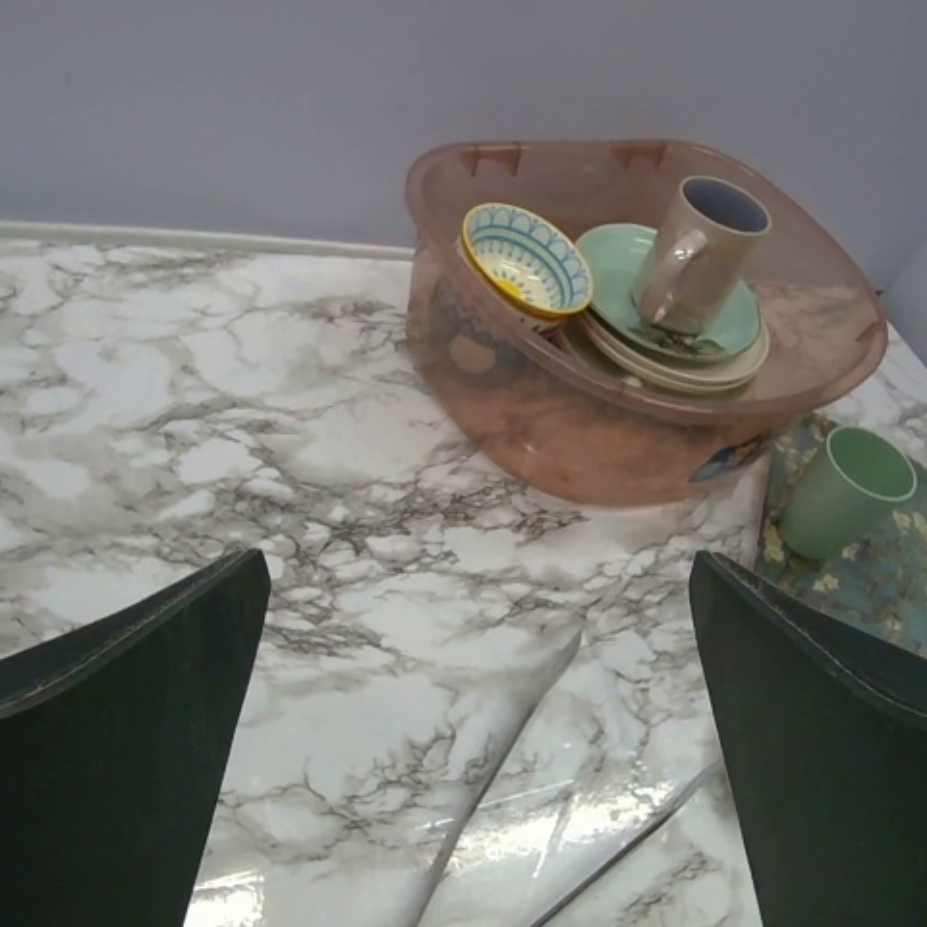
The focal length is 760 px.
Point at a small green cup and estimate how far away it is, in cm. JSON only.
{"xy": [858, 477], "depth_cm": 63.2}
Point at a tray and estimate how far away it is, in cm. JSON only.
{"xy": [914, 584], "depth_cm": 68.1}
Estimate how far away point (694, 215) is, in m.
0.625
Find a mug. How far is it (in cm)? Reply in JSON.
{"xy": [717, 223], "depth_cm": 66.8}
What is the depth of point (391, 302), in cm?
72.4
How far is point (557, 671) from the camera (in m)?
0.531
